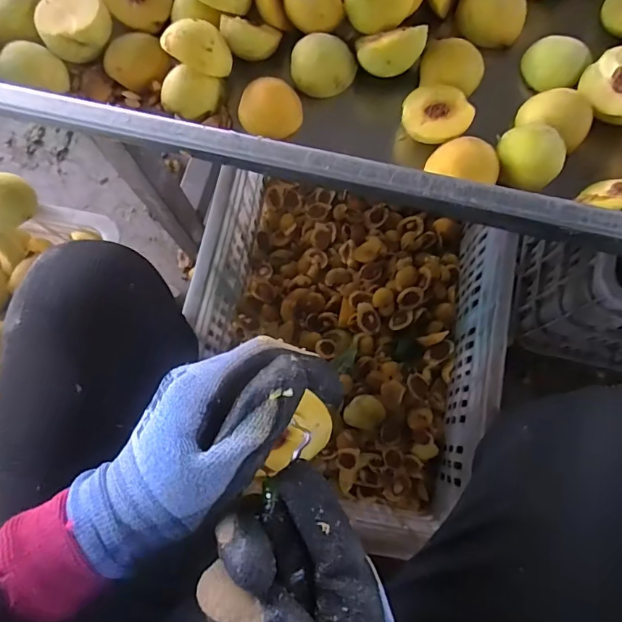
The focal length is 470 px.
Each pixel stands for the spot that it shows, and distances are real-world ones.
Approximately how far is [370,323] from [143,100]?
1.265ft

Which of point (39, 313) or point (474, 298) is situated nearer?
point (39, 313)

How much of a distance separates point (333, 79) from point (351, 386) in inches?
14.69

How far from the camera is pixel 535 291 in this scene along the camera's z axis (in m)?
0.707

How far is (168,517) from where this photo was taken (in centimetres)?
22.3

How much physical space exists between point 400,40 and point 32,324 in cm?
36.2

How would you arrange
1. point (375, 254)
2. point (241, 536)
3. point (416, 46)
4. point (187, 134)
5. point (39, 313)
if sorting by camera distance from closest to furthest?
point (241, 536), point (39, 313), point (187, 134), point (416, 46), point (375, 254)

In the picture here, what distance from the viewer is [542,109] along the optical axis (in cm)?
39.6

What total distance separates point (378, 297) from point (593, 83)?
345 millimetres

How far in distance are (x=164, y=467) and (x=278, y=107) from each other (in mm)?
315

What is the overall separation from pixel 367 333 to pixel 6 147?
2.501 feet

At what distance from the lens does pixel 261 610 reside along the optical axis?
0.199m

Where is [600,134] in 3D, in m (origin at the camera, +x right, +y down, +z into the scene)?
(0.276, -0.168, 0.449)

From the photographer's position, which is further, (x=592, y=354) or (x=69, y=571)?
(x=592, y=354)

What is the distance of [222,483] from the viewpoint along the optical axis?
21.7cm

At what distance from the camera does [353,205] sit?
72.7 centimetres

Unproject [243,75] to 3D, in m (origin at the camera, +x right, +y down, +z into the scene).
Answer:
(-0.063, -0.222, 0.444)

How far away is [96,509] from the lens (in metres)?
0.226

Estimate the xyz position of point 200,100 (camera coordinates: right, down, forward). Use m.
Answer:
(-0.097, -0.185, 0.413)

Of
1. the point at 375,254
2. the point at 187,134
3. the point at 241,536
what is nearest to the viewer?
the point at 241,536

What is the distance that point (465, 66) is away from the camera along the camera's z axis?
417mm

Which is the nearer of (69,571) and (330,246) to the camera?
(69,571)

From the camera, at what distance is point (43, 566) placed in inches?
8.41
